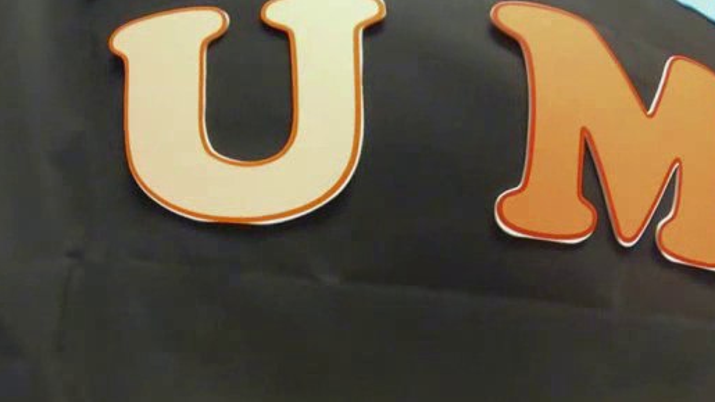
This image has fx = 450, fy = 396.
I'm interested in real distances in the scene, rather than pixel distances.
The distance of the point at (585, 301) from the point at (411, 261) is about 0.216 m.
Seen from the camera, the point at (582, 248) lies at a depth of 0.458 m.
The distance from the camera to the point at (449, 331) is 0.476 m.
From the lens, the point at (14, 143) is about 0.447 m away.
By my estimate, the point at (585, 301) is 0.462 m from the camera.
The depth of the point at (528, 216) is 0.462 m.
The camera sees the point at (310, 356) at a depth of 0.479 m.
